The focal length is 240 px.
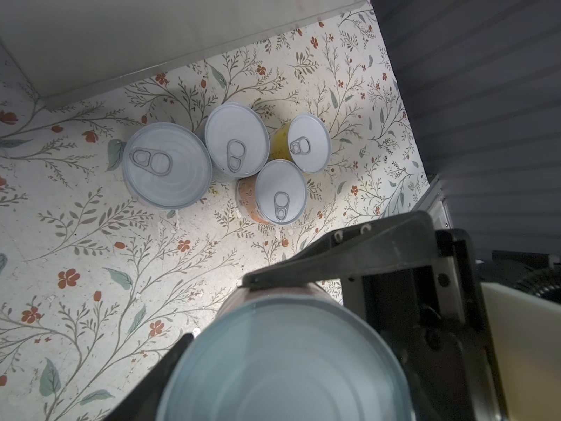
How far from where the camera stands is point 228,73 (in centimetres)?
31.7

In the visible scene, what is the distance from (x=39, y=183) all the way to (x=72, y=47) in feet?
0.396

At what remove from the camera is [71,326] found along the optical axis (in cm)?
22.8

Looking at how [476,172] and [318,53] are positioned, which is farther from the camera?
[476,172]

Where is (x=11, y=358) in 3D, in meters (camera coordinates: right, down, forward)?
(-0.230, 0.118, 0.207)

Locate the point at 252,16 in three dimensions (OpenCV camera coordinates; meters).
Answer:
(-0.031, -0.206, 0.270)

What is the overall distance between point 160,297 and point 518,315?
295 mm

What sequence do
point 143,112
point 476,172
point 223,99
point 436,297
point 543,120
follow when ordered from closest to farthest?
point 436,297 < point 143,112 < point 223,99 < point 543,120 < point 476,172

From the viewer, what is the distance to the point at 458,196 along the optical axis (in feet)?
2.040

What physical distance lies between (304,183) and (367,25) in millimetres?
395

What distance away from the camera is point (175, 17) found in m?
0.199

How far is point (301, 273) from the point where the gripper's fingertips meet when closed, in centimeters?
2.9

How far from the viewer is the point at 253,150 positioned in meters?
0.268

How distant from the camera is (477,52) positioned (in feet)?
1.507

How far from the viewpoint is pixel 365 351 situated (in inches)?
2.86

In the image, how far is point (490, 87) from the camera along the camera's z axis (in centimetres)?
47.1

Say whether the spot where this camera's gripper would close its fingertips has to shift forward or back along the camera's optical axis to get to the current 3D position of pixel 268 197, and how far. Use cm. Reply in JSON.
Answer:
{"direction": "forward", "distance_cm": 18.2}

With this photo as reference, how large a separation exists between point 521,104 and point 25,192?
2.476ft

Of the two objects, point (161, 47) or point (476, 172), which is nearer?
point (161, 47)

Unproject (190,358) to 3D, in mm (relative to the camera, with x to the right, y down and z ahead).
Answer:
(-26, 41, 70)

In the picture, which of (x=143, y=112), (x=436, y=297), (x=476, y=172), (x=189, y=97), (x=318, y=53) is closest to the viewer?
(x=436, y=297)

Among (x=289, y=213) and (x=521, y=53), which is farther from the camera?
(x=521, y=53)

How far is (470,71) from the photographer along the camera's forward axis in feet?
1.575

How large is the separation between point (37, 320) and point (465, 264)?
1.077 ft

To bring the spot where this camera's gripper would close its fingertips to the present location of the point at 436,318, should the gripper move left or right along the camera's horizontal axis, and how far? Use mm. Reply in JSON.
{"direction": "right", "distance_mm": 73}

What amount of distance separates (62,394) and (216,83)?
34.6cm

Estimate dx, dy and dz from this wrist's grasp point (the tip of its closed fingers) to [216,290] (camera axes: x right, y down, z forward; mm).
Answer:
(-82, 44, 209)
